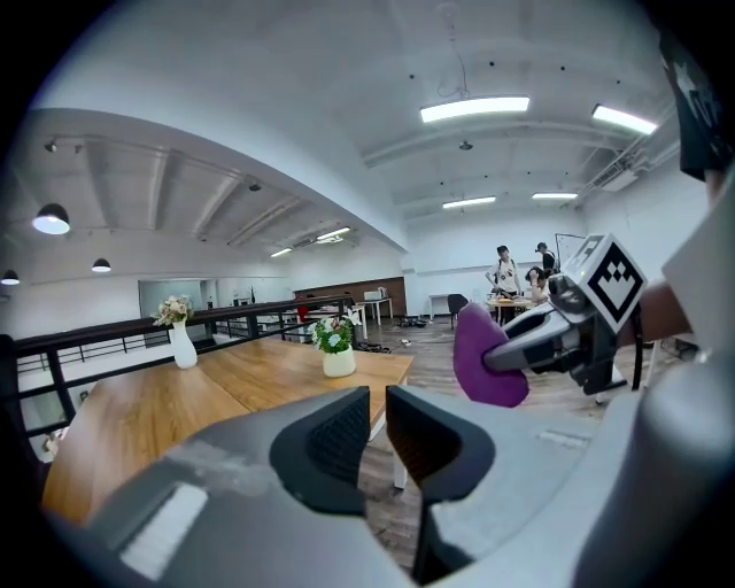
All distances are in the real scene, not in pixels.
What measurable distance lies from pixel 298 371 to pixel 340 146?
9.587 ft

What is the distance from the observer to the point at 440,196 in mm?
3786

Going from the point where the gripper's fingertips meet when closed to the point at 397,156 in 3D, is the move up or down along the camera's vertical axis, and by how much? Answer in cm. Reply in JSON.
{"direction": "up", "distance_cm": 253.8}

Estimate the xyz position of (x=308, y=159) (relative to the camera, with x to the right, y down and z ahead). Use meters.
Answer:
(-0.680, -1.522, 1.516)

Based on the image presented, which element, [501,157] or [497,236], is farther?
[497,236]

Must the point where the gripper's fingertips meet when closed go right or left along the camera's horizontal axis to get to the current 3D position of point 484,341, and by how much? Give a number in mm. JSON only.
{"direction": "right", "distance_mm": 125}

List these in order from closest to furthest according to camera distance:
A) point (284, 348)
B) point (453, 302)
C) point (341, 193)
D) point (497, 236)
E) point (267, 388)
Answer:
1. point (267, 388)
2. point (284, 348)
3. point (341, 193)
4. point (453, 302)
5. point (497, 236)

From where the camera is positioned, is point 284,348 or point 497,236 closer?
point 284,348

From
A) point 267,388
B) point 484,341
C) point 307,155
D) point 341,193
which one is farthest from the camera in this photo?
point 341,193

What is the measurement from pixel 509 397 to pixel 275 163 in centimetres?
189.6

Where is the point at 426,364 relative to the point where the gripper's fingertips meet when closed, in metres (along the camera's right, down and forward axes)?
(0.717, 0.804, 2.020)

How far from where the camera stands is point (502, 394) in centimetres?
15.8

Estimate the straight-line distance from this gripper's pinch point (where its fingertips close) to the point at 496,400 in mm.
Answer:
164

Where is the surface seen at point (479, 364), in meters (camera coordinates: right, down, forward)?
(0.130, 0.079, 0.181)

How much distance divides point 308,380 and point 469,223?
5395 millimetres

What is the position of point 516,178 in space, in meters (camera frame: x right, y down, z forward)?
(3.412, -2.847, 2.864)

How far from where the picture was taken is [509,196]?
3.662 meters

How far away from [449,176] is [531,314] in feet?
14.231

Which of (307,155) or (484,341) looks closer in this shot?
(484,341)

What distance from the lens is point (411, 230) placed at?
4894mm

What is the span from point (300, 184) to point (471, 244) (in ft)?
14.976

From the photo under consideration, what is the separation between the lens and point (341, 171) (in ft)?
6.840

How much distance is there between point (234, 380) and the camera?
456 mm

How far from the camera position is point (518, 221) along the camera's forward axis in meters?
3.793

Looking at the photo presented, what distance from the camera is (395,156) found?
8.246 feet

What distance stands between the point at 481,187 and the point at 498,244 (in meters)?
1.603

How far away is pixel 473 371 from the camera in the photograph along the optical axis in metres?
0.184
